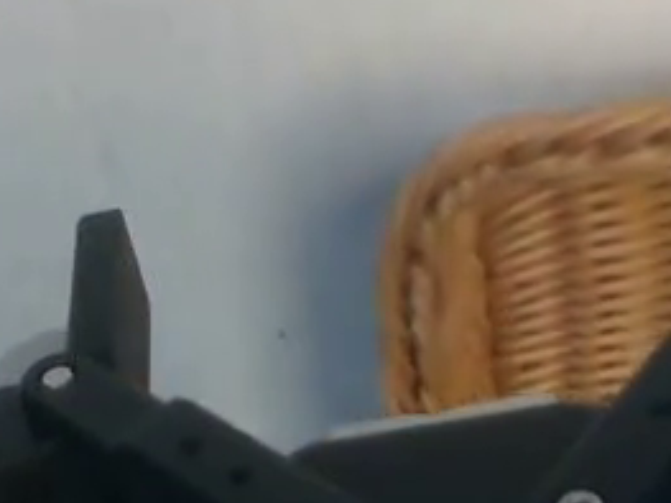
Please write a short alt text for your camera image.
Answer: A woven wicker basket on a pale surface, seen past a dark gripper.
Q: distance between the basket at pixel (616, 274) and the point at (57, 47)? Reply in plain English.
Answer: A straight line from the basket at pixel (616, 274) to the point at (57, 47) would be 16.0 cm long.
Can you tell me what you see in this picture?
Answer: I see part of a tan woven wicker basket on a pale surface, with the dark jaws of my gripper along the bottom of the view.
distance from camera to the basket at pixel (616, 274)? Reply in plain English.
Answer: In this image, the depth of the basket at pixel (616, 274) is roughly 42.8 cm.
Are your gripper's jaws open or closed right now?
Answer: Open
